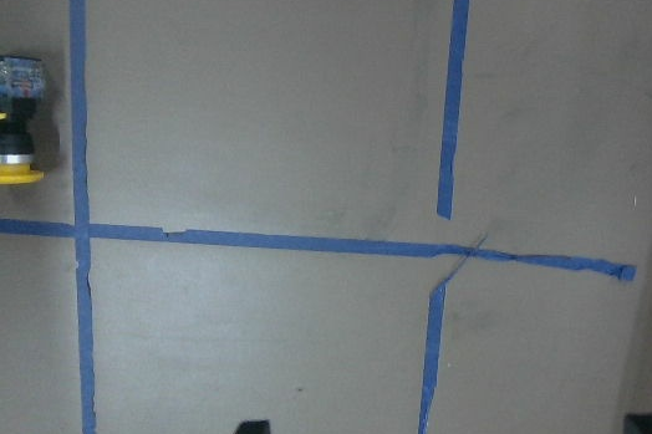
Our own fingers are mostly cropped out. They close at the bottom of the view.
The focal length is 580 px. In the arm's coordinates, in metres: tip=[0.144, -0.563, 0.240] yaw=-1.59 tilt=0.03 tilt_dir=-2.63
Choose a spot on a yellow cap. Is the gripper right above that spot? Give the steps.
Yellow cap: at (13, 173)
Spot straight below the gripper: (415, 260)
Offset right in the picture ≈ -0.249 m
Offset up in the picture ≈ 0.067 m
Picture right, in the arm's axes = (cos(yaw), sin(yaw)) = (cos(-1.59), sin(-1.59)) = (-0.019, -1.000)
Picture up, in the arm's axes = (-sin(yaw), cos(yaw)) = (1.000, -0.019)
Move = offset right × picture right + offset up × picture up = -0.249 × (-0.019, -1.000) + 0.067 × (1.000, -0.019) = (0.072, 0.248) m
New position = tip + move = (0.144, -0.563) + (0.072, 0.248) = (0.216, -0.315) m
Distance to move = √(0.072² + 0.248²) = 0.258 m
Lined up (within 0.02 m)? 0.258 ≥ 0.02, so no
